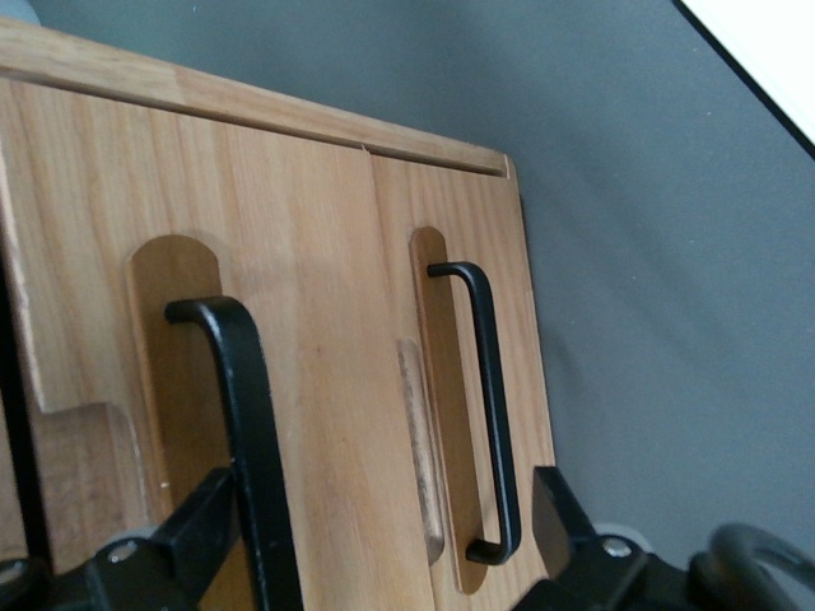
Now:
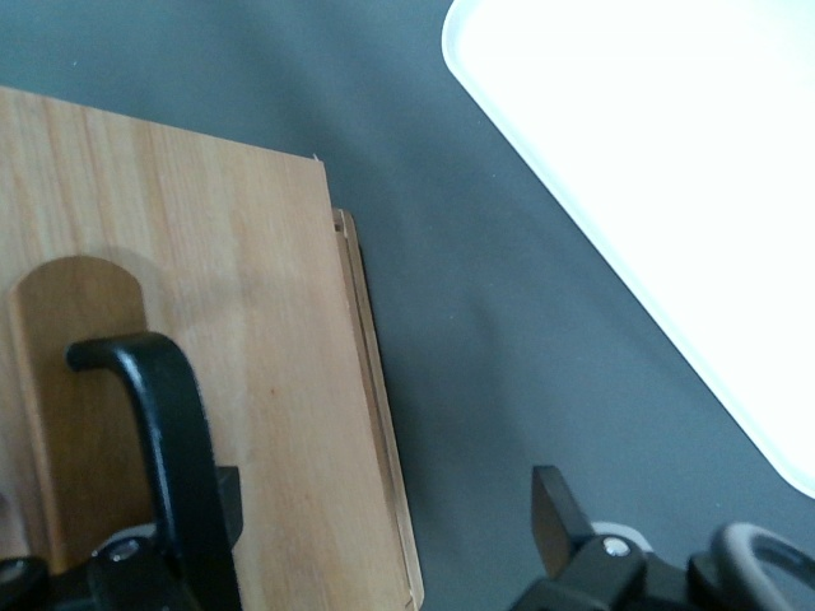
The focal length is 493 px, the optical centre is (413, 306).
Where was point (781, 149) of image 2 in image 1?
out of view
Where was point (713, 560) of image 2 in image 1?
on the gripper
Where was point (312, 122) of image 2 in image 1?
[473, 55]
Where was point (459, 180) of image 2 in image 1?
[663, 115]
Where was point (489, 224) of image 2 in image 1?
[701, 167]
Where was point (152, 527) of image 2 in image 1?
on the gripper
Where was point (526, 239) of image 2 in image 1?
[752, 185]
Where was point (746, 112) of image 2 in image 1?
out of view
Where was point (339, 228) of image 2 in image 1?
[503, 173]
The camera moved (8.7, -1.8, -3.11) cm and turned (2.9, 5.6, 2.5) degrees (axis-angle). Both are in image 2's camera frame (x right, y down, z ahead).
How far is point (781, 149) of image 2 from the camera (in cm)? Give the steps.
In image 1: out of view, so can't triangulate
Depth ≈ 25.2 cm
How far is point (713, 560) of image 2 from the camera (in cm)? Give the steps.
In image 1: it moves with the camera, so can't triangulate
Depth ≈ 9.0 cm
